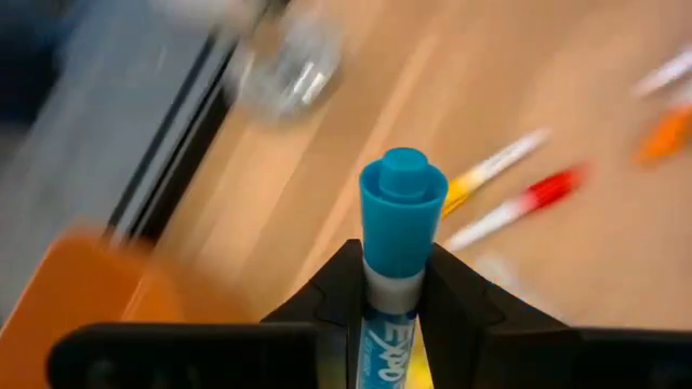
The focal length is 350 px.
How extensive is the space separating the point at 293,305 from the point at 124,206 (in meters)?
1.593

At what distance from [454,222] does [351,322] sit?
0.182 meters

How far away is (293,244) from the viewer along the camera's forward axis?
27.0cm

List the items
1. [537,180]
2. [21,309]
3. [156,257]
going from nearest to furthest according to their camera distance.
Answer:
[537,180], [21,309], [156,257]

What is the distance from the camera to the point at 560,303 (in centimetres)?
20.0

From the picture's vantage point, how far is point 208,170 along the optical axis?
322mm

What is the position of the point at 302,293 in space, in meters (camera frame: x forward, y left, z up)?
(0.071, 0.010, -0.019)

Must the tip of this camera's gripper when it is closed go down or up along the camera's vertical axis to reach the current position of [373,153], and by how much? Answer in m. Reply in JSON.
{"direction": "up", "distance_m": 0.053}

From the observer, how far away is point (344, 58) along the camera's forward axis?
304mm

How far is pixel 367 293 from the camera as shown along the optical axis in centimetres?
8.6

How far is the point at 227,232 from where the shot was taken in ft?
0.967

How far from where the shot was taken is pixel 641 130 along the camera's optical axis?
0.209m

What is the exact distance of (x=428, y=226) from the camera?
2.92 inches

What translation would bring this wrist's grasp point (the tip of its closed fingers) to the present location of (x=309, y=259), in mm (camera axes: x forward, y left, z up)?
(152, 40, -27)

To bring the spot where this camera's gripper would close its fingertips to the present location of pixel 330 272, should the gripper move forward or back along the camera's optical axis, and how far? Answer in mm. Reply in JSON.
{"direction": "back", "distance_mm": 29}

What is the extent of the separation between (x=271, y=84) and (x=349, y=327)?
0.260m

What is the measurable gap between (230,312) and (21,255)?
1875 millimetres

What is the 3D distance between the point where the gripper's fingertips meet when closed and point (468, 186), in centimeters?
13.8

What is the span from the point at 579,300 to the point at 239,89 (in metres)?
0.290

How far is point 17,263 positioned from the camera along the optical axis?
1.539m

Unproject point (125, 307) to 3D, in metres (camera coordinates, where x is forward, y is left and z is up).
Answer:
(0.306, 0.197, -0.097)

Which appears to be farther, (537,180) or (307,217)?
(307,217)

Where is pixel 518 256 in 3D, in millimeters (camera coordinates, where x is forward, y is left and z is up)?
(214, -104, -36)

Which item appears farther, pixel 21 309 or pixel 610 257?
pixel 21 309

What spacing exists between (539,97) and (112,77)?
1964mm

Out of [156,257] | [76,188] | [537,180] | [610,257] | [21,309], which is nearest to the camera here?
[610,257]
